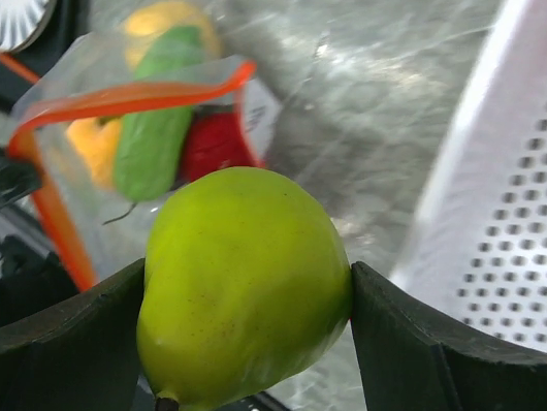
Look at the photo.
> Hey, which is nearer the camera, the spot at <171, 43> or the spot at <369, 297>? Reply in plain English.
The spot at <369, 297>, I think.
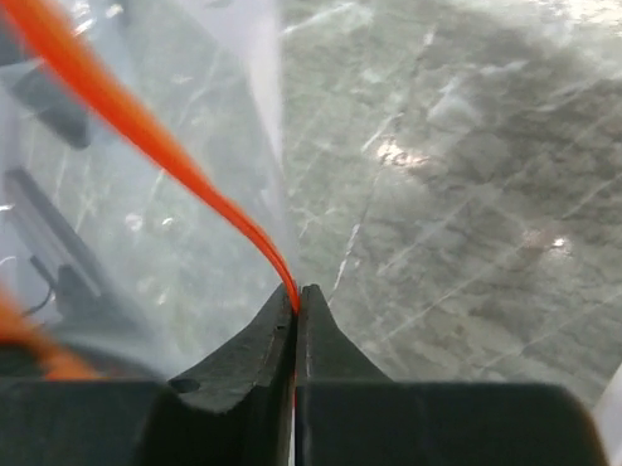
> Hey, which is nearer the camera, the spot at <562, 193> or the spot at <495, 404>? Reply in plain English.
The spot at <495, 404>, I think.
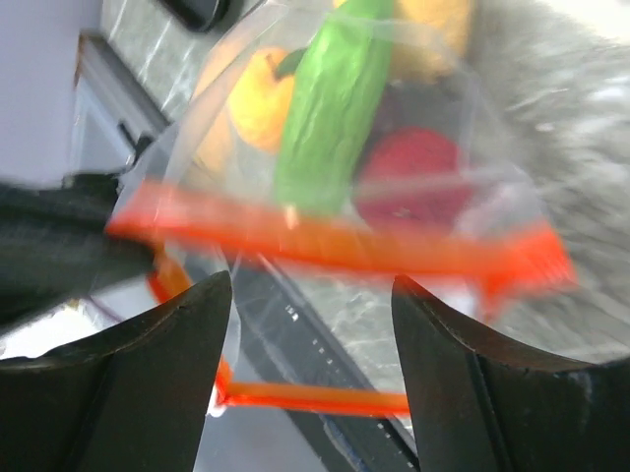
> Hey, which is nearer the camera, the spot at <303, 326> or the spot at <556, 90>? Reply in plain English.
The spot at <556, 90>, I think.
